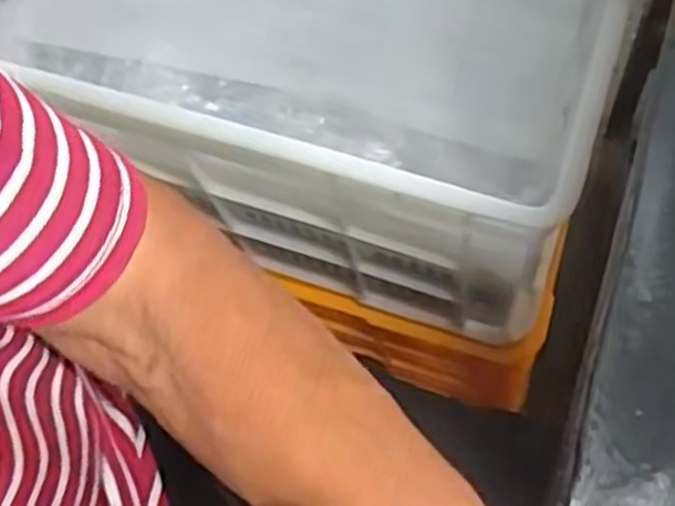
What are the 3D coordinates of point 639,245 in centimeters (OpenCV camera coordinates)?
(11.0, -0.3, 30.1)

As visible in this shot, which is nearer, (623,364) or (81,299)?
(81,299)

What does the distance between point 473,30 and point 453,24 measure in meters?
0.015

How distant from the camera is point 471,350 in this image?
69.0 cm

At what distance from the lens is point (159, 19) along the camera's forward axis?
633mm

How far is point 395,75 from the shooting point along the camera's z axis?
0.585m

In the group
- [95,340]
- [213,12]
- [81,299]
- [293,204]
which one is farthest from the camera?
[213,12]

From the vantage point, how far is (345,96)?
0.603m

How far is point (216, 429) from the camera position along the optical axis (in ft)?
0.873

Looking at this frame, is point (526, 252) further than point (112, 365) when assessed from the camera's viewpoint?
Yes

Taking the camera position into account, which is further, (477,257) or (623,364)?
(477,257)

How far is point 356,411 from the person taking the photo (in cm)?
26.6

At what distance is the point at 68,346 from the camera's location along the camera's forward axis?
29.0 centimetres

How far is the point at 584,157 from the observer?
1.434 feet

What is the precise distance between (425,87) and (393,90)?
2.3 cm

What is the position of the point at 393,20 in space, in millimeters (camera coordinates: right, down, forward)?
(39, -163, 568)

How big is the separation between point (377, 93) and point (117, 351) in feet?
1.175

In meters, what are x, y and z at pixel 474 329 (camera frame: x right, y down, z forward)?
(0.110, 0.060, 0.680)

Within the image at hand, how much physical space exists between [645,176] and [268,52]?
1.177ft

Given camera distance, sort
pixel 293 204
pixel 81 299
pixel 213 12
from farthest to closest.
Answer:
pixel 213 12 → pixel 293 204 → pixel 81 299

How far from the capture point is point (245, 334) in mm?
271

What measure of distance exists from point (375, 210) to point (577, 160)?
5.34 inches

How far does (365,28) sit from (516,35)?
0.106m
